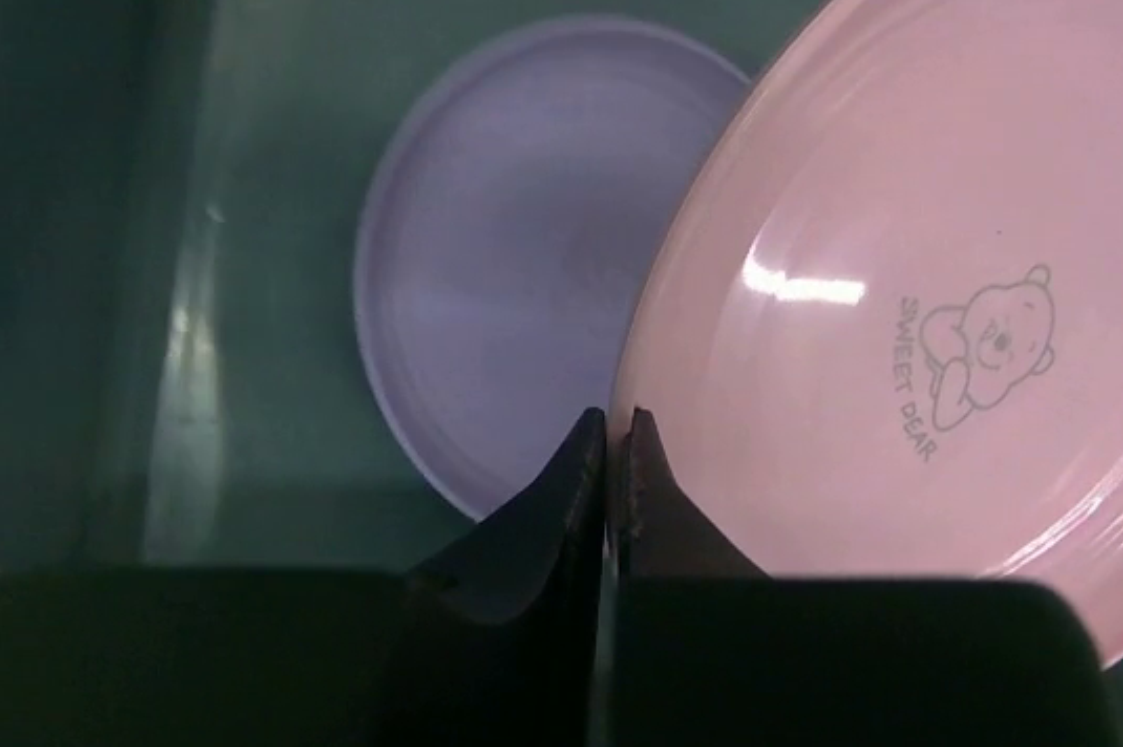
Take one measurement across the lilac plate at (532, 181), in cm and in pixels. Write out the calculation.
Real span: about 17.0 cm
Opposite edges: (415, 461), (611, 18)
Span in the image = sqrt((611 - 415)^2 + (461 - 18)^2) = 484 px
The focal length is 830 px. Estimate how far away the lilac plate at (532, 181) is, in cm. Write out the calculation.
Distance = focal length * real span / span in the image = 830 * 17.0 / 484 = 29.2 cm
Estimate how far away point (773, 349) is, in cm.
16.7
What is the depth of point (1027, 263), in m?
0.181
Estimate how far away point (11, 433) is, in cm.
17.5
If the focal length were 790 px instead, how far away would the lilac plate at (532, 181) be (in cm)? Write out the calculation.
Distance = focal length * real span / span in the image = 790 * 17.0 / 484 = 27.7 cm
